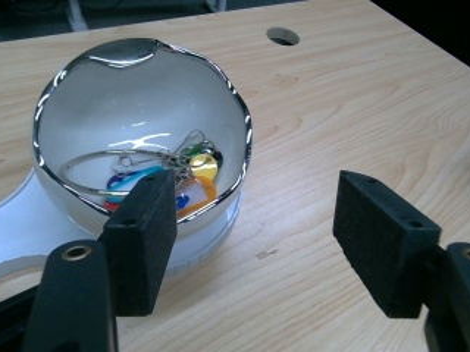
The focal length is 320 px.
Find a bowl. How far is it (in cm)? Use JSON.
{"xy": [143, 113], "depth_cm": 24.2}
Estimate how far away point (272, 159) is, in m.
0.313
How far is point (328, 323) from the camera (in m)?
0.227
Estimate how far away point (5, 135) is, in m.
0.281
